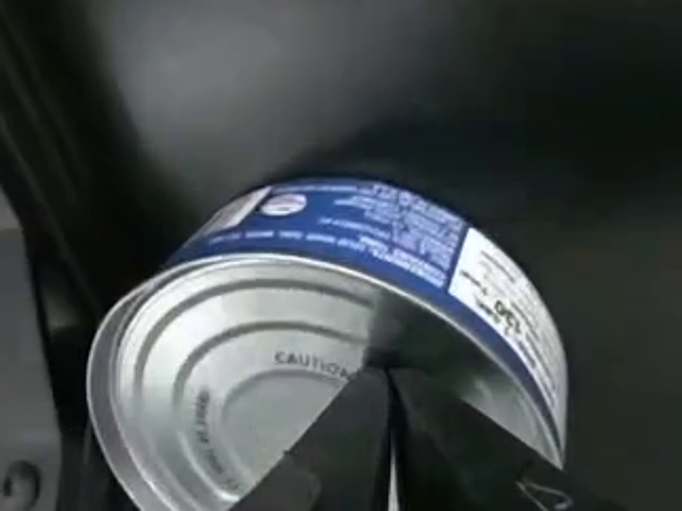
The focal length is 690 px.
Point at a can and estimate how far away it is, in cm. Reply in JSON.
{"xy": [334, 273], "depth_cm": 9.8}
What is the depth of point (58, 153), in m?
0.133
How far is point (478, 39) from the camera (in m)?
0.103
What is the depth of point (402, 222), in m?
0.106
